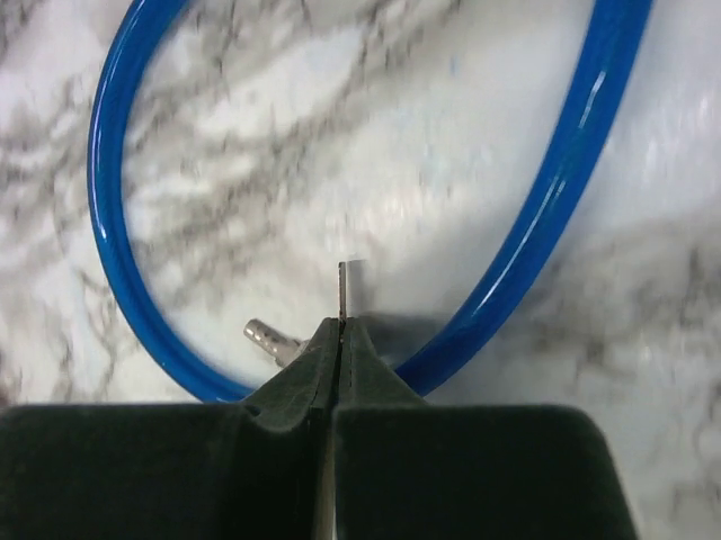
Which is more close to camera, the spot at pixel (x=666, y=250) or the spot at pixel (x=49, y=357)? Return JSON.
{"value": "spot at pixel (x=666, y=250)"}
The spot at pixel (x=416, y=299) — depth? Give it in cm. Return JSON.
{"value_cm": 14.5}
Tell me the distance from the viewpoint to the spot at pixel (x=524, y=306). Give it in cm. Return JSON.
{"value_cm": 13.1}
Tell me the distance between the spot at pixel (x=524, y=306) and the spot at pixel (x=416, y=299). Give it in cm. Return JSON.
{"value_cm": 3.4}
